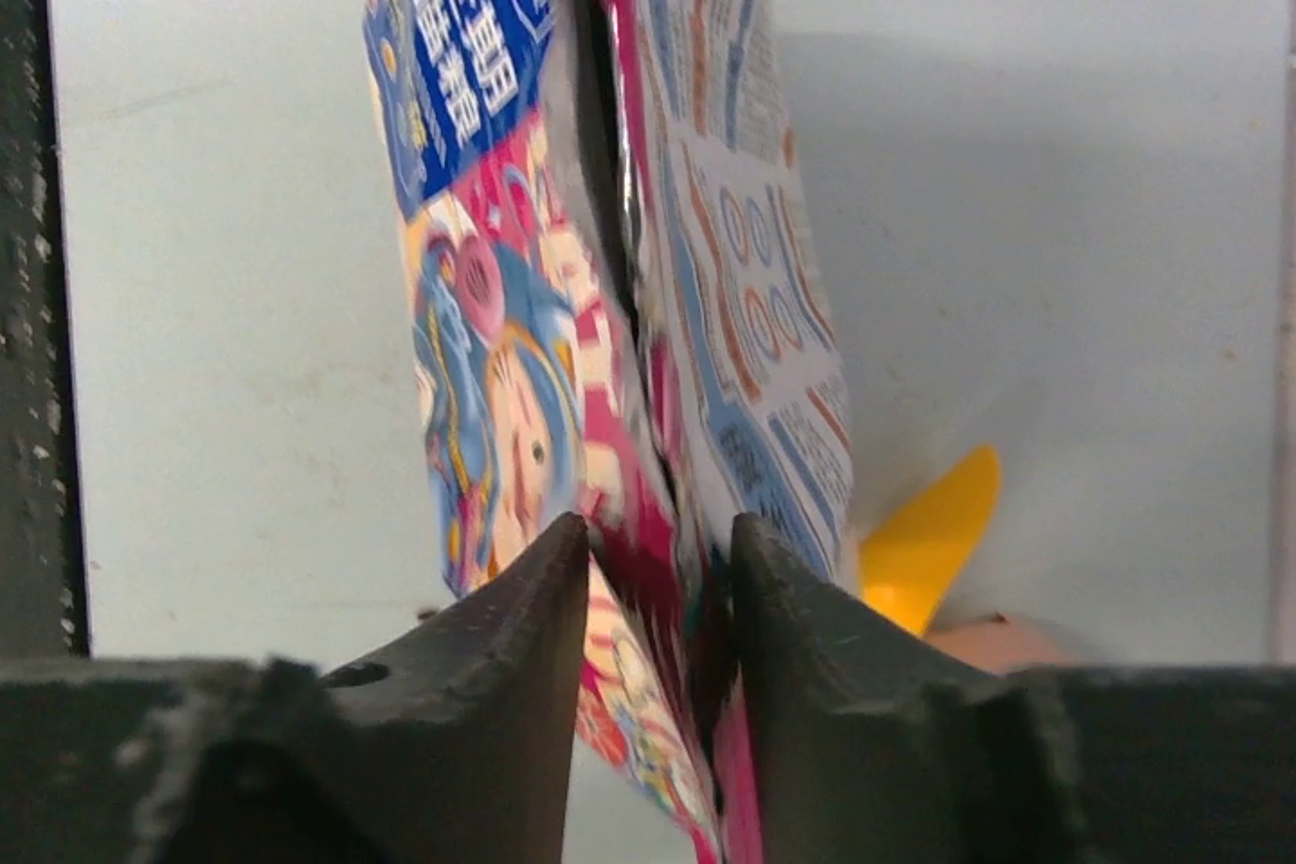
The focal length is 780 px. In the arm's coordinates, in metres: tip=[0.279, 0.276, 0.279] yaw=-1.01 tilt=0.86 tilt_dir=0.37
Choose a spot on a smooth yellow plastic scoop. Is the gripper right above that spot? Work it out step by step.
Smooth yellow plastic scoop: pixel (915, 549)
Spot straight below the gripper: (656, 526)
Error right in the picture ≈ 0.187 m
Error up in the picture ≈ -0.055 m
Picture right, in the arm's axes = (cos(yaw), sin(yaw)) = (cos(-1.01), sin(-1.01)) = (0.532, -0.847)
Picture up, in the arm's axes = (-sin(yaw), cos(yaw)) = (0.847, 0.532)
Move = error right * picture right + error up * picture up = 0.187 * (0.532, -0.847) + (-0.055) * (0.847, 0.532) = (0.053, -0.188) m
Target = tip + move = (0.279, 0.276) + (0.053, -0.188) = (0.332, 0.088) m
Distance to move = sqrt(0.053^2 + (-0.188)^2) = 0.195 m
Lined up (within 0.02 m)? 0.195 >= 0.02, so no
